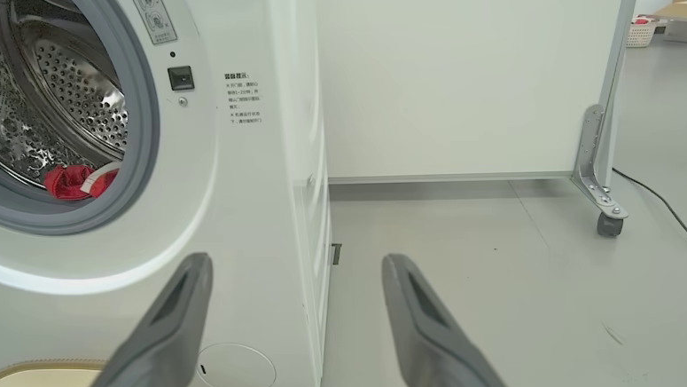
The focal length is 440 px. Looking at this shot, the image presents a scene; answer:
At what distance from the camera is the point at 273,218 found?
0.426m

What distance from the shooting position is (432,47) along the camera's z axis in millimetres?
963

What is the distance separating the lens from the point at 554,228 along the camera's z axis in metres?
0.968

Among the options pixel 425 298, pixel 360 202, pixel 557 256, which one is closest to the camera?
pixel 425 298

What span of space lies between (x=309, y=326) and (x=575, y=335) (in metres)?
0.433

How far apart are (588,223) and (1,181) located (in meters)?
1.051

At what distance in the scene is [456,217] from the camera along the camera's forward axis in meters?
1.036

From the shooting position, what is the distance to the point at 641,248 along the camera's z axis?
35.08 inches

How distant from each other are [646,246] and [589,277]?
174 mm

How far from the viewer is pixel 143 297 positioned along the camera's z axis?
457mm

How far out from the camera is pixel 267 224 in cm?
42.8

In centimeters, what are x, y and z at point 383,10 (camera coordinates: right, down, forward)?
(7.1, -35.5, 93.5)

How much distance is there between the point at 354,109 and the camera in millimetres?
1011

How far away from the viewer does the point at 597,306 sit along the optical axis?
2.424 ft

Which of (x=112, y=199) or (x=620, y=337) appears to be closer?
(x=112, y=199)

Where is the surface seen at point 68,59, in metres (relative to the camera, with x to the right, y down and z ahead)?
(-0.472, -0.232, 0.723)

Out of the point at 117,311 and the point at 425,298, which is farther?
the point at 117,311

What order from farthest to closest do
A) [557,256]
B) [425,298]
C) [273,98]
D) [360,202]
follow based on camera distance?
[360,202]
[557,256]
[273,98]
[425,298]

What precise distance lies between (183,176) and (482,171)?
0.803m

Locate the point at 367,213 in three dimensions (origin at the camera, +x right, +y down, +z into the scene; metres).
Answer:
(0.053, 0.050, 1.074)

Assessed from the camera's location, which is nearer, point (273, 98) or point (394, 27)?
point (273, 98)

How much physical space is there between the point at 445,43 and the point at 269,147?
0.675 meters

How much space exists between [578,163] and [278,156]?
0.878 meters
